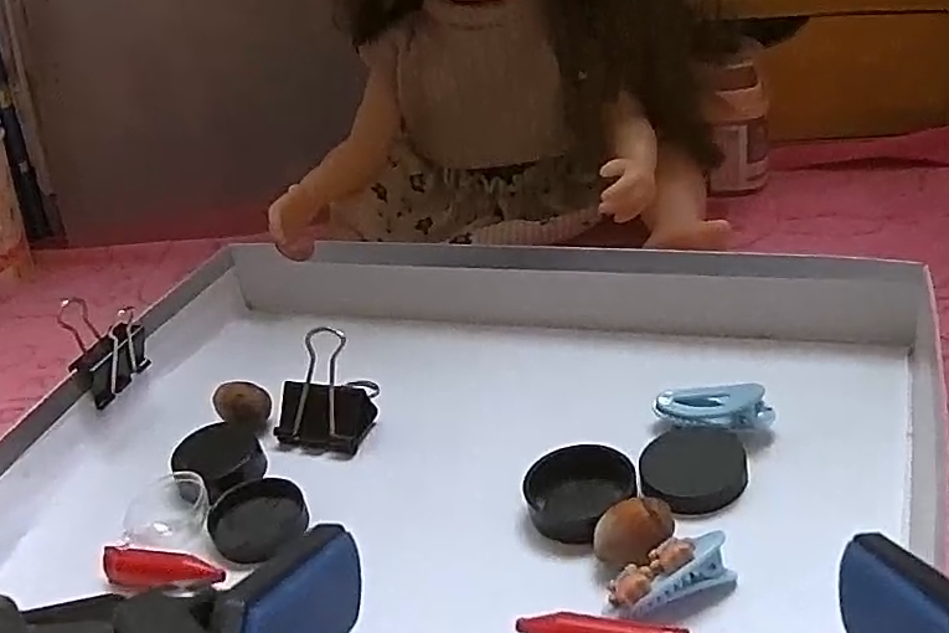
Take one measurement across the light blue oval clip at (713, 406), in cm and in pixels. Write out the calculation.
Physical span: about 3.7 cm
Edges: (655, 406), (769, 406)
Apparent span = 769 - 655 = 114 px
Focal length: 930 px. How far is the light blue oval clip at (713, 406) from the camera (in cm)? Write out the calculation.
Distance = focal length * physical span / apparent span = 930 * 3.7 / 114 = 30.2 cm
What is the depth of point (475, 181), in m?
0.44
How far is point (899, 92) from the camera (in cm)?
47.6
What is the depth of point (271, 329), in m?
0.39
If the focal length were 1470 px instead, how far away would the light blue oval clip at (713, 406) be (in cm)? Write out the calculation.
Distance = focal length * physical span / apparent span = 1470 * 3.7 / 114 = 47.7 cm
